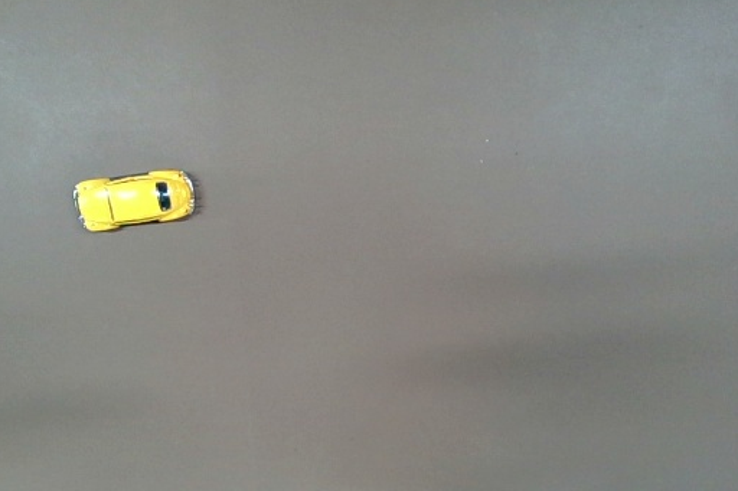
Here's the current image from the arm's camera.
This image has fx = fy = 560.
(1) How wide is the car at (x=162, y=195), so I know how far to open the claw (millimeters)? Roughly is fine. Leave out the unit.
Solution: 43
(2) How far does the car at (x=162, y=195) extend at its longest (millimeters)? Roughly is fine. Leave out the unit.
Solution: 108
